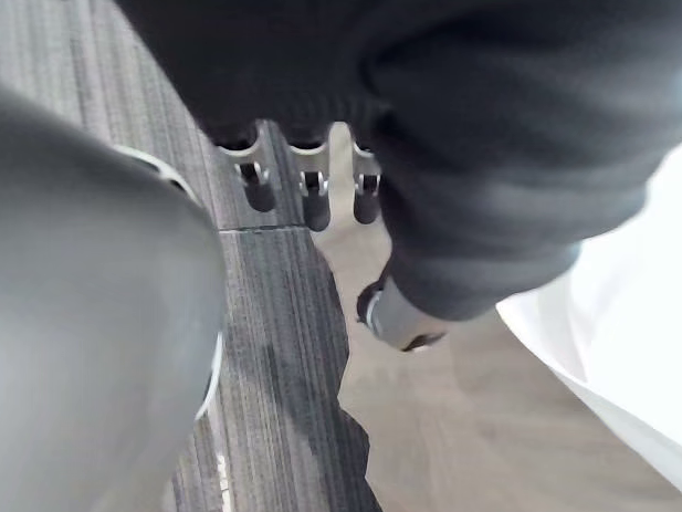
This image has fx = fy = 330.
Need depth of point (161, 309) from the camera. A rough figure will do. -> Somewhere near 89 mm.
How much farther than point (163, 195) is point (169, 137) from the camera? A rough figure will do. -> The gap is 471 mm.
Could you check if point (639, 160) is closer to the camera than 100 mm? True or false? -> True.
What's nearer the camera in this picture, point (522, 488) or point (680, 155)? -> Pretty sure it's point (680, 155).
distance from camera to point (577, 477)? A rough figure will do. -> Point (577, 477) sits about 204 mm away.
